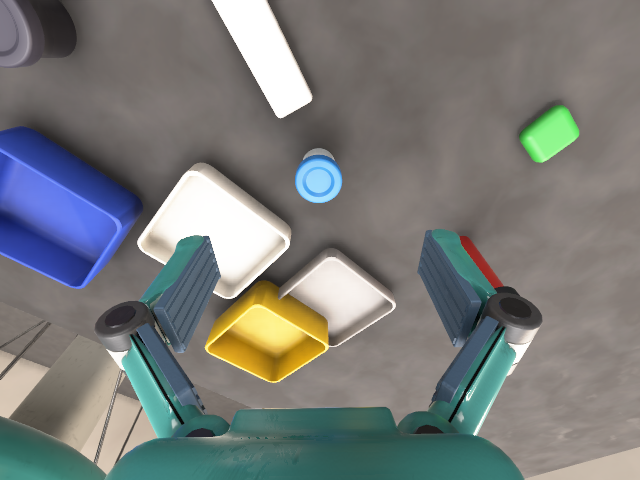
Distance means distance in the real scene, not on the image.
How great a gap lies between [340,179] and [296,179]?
0.028 m

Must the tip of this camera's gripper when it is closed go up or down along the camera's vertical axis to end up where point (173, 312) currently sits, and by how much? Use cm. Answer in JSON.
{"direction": "down", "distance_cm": 1.9}

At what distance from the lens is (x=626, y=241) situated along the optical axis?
25.1 cm

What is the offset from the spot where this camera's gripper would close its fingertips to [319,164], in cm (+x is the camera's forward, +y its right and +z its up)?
(4.1, 0.1, 5.3)

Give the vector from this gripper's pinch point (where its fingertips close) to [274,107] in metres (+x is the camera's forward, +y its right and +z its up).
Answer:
(0.045, -0.028, 0.090)

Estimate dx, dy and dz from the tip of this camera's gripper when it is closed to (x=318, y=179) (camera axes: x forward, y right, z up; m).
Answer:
(0.049, 0.000, 0.045)

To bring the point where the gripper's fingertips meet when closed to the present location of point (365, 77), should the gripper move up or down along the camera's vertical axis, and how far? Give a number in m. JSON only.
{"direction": "up", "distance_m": 0.109}

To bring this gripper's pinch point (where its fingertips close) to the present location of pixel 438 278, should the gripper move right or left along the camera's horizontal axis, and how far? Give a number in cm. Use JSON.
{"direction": "right", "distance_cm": 4.8}

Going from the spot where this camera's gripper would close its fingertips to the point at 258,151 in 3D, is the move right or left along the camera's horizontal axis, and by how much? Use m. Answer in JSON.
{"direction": "left", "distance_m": 0.043}

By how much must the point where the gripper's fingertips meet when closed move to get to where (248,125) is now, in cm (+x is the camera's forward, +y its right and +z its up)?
(6.1, -4.8, 8.5)

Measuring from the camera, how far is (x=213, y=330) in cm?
28.2

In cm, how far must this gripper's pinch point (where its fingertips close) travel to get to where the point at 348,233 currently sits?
11.4

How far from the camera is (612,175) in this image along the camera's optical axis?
218mm

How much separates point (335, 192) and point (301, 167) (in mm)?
27

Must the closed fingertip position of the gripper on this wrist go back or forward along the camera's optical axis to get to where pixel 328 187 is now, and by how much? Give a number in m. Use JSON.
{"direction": "forward", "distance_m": 0.052}

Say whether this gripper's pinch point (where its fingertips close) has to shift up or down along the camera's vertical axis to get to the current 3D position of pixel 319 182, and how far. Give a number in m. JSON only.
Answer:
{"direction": "up", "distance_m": 0.043}

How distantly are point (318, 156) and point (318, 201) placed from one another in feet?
0.095

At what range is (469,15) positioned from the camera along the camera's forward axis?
0.164m

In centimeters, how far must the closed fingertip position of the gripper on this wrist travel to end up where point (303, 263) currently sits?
13.0

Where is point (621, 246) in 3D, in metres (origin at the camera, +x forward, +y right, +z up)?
(0.254, 0.266, -0.006)
